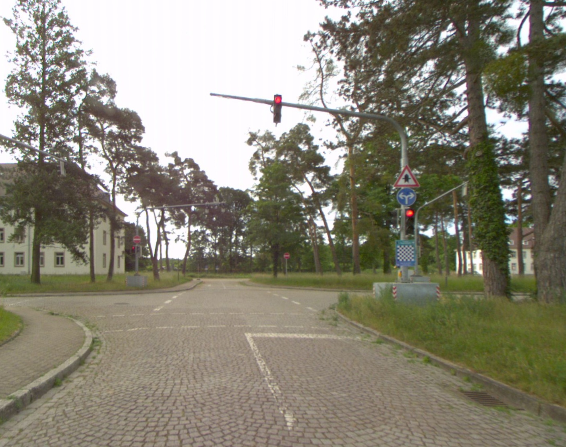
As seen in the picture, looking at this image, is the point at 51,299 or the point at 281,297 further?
the point at 281,297

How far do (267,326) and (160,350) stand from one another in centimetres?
411

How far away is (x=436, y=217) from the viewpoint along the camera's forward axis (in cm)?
7281

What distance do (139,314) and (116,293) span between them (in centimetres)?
1212

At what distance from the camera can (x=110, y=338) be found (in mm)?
8611

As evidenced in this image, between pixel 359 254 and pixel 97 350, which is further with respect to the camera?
pixel 359 254

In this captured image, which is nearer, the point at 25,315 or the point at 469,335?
the point at 469,335

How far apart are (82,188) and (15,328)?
78.8 feet

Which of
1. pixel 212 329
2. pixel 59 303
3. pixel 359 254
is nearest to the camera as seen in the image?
pixel 212 329

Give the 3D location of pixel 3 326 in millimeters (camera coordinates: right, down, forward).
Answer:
(-7174, 2569, 7951)

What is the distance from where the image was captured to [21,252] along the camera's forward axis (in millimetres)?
46281

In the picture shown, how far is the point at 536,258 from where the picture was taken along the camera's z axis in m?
13.3

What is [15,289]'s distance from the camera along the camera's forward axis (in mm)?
20813

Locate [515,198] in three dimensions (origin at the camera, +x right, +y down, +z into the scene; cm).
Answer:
(2179, -199, 4202)

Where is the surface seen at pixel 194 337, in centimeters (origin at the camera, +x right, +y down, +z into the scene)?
(-222, 280, 857)

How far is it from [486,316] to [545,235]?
445 cm

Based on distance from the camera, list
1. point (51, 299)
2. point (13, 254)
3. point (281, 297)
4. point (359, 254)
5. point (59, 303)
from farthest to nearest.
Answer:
point (13, 254) → point (359, 254) → point (281, 297) → point (51, 299) → point (59, 303)

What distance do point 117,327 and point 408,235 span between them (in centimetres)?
3909

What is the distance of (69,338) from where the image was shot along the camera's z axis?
7833 millimetres

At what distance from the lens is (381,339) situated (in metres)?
8.97

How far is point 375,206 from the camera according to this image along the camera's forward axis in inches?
1330

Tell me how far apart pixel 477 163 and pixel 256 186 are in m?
30.7

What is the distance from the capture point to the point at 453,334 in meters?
8.07
